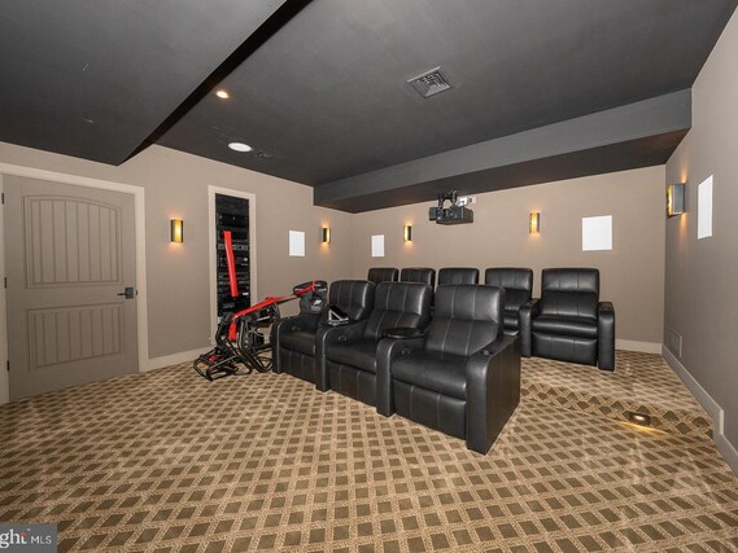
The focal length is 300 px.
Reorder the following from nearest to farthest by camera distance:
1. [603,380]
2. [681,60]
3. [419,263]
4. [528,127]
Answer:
[681,60] → [603,380] → [528,127] → [419,263]

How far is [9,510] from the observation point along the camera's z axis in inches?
69.9

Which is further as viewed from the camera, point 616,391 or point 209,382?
point 209,382

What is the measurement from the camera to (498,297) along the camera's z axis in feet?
8.69

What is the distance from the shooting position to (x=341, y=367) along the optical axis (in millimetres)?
3136

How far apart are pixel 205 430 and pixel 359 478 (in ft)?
4.85

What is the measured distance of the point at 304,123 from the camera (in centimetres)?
356

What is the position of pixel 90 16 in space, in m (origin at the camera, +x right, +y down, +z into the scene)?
(-1.49, -1.40, 1.69)

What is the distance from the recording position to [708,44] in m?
2.15

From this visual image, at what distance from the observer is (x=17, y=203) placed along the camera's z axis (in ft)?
11.0

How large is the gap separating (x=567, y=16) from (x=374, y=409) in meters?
3.40

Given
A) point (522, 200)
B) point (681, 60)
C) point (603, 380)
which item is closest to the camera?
point (681, 60)

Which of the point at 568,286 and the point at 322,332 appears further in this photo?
the point at 568,286

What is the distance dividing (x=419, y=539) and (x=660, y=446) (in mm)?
2020

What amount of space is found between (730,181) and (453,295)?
2104 mm

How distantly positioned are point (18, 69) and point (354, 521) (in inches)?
140

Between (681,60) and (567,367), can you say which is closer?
(681,60)

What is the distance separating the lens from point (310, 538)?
1521 mm

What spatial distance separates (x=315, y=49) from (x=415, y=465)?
10.3 feet

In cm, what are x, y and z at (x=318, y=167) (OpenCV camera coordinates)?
(-83, -183, 509)

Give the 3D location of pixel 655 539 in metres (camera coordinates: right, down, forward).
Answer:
(1.41, 1.29, 1.40)

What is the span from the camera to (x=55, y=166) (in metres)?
3.55

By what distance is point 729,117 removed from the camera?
1.99 m
